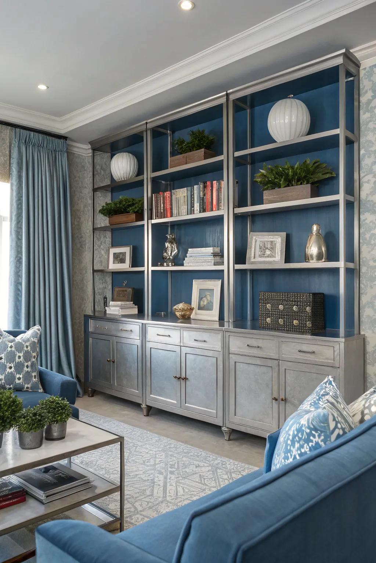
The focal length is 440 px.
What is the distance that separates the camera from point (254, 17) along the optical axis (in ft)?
9.28

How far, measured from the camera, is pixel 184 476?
2678 mm

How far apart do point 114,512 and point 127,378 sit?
197 cm

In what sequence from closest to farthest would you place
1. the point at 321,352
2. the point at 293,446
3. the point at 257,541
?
the point at 257,541 → the point at 293,446 → the point at 321,352

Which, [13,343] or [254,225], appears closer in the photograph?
[13,343]

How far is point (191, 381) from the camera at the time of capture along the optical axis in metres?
3.59

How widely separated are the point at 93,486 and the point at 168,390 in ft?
5.95

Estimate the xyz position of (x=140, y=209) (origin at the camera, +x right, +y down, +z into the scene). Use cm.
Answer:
(-47, -72, 436)

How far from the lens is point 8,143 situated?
14.3ft

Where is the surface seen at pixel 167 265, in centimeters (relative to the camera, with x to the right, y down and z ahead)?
(-19, -15, 414)

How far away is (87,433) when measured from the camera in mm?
2135

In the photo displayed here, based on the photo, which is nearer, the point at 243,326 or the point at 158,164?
the point at 243,326

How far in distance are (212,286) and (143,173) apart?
1.55m

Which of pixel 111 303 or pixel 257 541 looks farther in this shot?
pixel 111 303

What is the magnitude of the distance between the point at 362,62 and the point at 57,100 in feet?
8.86

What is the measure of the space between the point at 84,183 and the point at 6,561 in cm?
415

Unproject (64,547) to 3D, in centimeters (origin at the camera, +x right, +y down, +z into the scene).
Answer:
(-28, 59, 98)

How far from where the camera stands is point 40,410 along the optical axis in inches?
78.7

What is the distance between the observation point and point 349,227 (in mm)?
3074

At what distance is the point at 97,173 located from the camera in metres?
5.06

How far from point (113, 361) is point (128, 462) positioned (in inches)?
60.5

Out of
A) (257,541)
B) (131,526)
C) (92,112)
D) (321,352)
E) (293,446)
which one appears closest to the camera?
(257,541)

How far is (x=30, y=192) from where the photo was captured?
442cm
